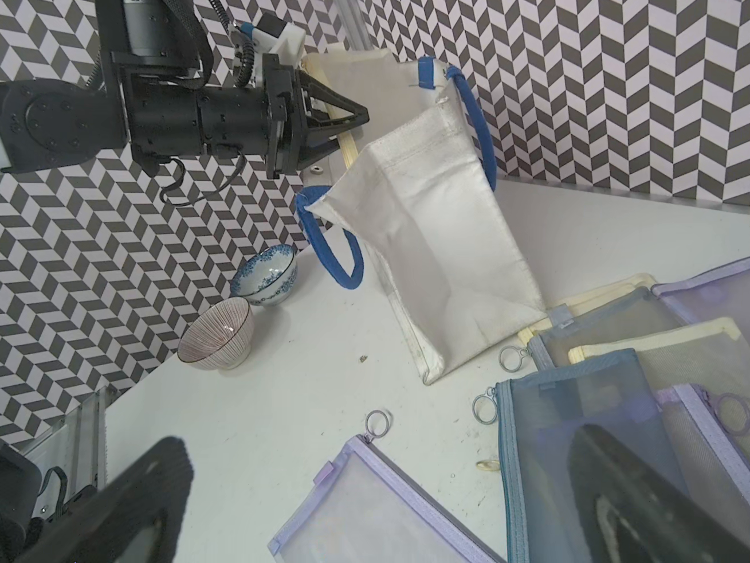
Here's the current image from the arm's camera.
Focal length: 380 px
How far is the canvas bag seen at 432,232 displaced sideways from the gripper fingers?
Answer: 68 mm right, roughly.
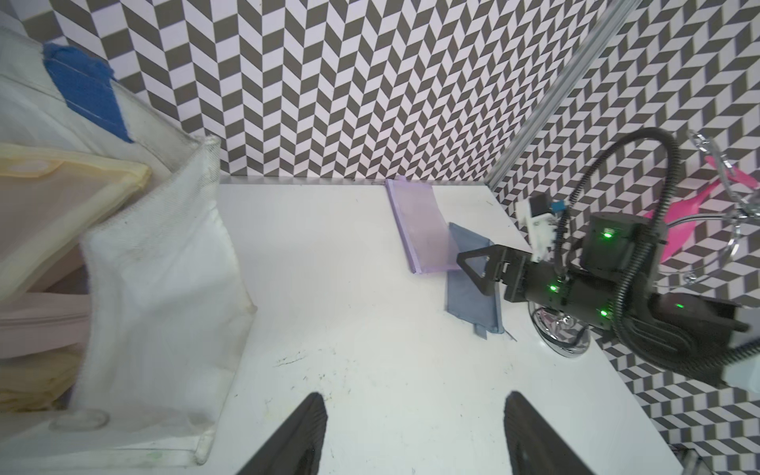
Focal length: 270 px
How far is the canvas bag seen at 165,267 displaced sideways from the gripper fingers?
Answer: 127 mm left, roughly.
